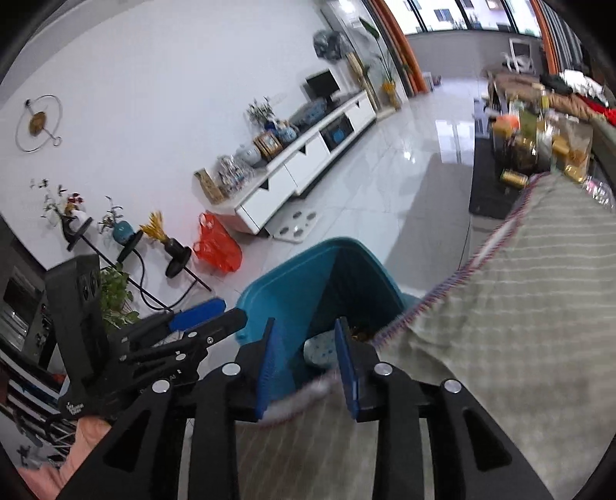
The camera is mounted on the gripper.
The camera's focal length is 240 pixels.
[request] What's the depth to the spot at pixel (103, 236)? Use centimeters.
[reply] 101.1 centimeters
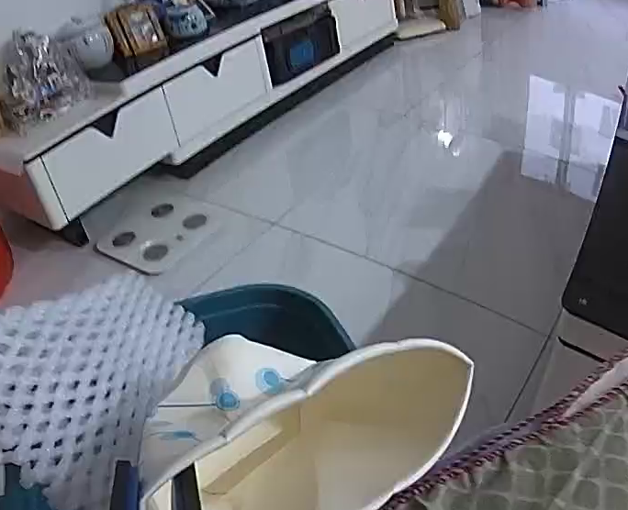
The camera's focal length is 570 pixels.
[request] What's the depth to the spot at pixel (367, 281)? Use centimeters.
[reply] 133.6 centimeters
